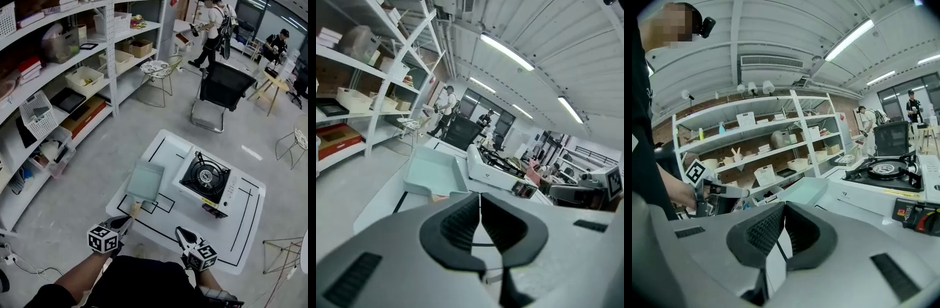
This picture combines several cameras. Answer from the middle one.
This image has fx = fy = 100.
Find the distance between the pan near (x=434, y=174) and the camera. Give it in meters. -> 0.317 m
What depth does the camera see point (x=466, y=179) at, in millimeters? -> 385 mm
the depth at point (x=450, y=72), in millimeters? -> 3942 mm
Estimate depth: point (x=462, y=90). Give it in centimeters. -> 470.7 cm
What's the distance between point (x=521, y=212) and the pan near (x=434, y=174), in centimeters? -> 28.8 cm
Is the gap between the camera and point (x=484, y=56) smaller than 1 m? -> no
